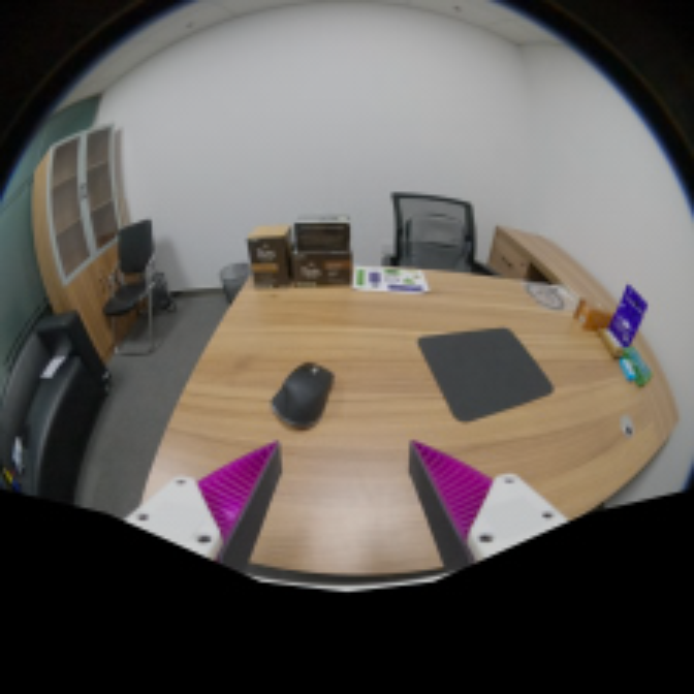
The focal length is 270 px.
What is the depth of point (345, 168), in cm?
146.7
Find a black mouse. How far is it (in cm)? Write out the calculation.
Pixel: (302, 398)
Edges: (287, 383), (323, 407)
Span in the image = √((323 − 287)² + (407 − 383)²) = 43 px
Actual span ≈ 6.3 cm
Distance = focal length × actual span ÷ span in the image = 270 × 6.3 ÷ 43 = 39.6 cm
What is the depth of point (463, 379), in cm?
45.0
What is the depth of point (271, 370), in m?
0.467
